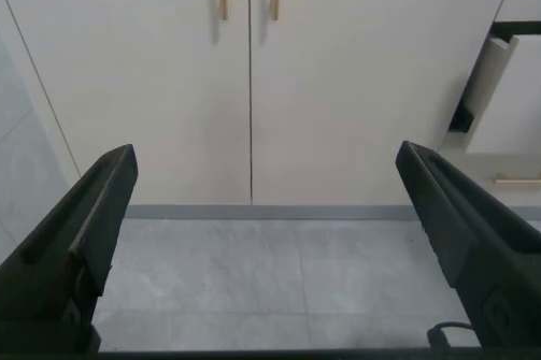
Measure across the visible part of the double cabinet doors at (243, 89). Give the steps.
Real span ≈ 82.0 cm
Endpoints: (46, 89), (460, 89)
Span in pixels = 460 - 46 = 414 px
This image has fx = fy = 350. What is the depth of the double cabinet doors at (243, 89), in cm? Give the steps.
Depth = focal length * real span / span in pixels = 350 * 82.0 / 414 = 69.3 cm
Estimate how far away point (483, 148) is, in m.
0.701
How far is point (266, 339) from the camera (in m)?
0.775
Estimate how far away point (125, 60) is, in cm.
66.1
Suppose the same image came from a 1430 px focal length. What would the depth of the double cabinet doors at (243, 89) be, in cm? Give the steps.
Depth = focal length * real span / span in pixels = 1430 * 82.0 / 414 = 283.2 cm
